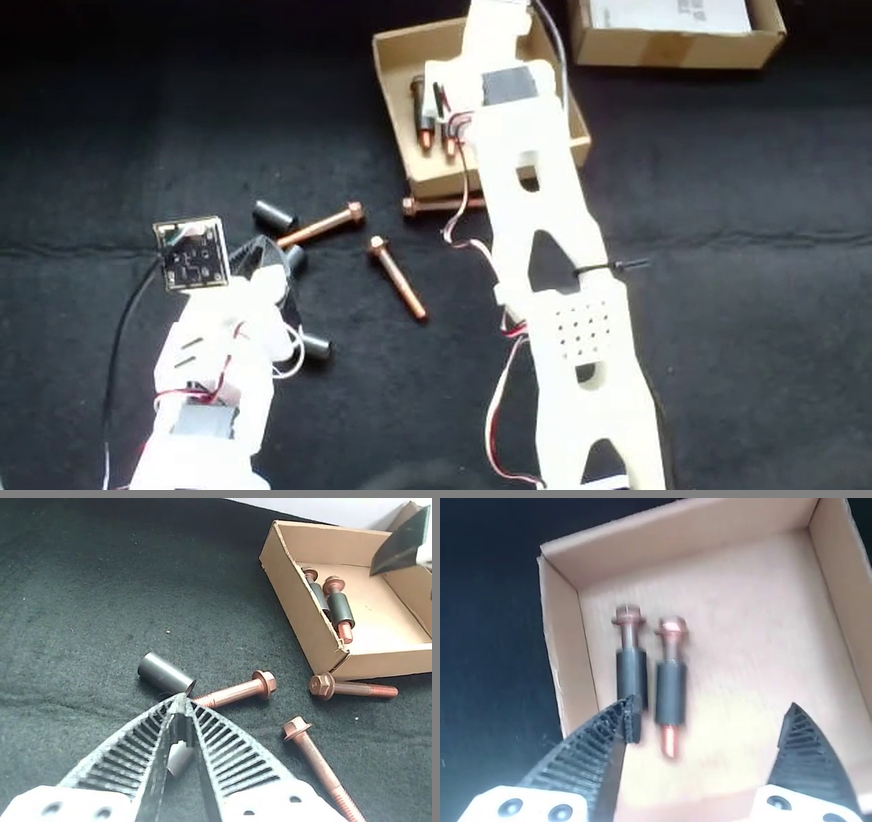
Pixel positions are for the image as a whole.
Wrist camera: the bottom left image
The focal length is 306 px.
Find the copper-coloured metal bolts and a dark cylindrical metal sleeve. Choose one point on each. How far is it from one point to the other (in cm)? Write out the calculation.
Copper-coloured metal bolts: at (234, 693), depth: about 18.8 cm
Dark cylindrical metal sleeve: at (165, 673), depth: about 17.9 cm
Gap in the image plane: about 4.3 cm
Depth gap = 18.8 - 17.9 = 0.9 cm
Total distance = sqrt(gap in the image plane^2 + depth gap^2) = sqrt(4.3^2 + 0.9^2) = 4.4 cm
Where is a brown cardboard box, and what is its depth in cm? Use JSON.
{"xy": [296, 600], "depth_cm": 24.7}
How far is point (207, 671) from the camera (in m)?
0.201
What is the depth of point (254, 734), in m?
0.185
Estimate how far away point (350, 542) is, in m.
0.311
